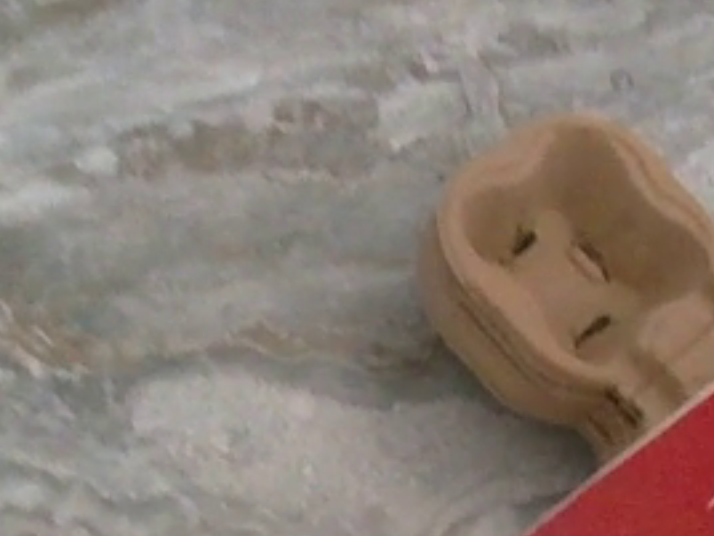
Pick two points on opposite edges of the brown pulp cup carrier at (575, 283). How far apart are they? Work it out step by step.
True size ≈ 11.3 cm
Endpoints: (470, 367), (690, 193)
Size in pixels = √((690 - 470)² + (367 - 193)²) = 280 px
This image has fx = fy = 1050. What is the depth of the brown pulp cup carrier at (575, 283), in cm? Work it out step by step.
Distance = focal length × true size / size in pixels = 1050 × 11.3 / 280 = 42.4 cm
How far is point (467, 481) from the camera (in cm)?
43.4
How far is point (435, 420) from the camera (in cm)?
43.9
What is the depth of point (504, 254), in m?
0.426
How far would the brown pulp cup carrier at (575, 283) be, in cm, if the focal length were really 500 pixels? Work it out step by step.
Distance = focal length × true size / size in pixels = 500 × 11.3 / 280 = 20.2 cm
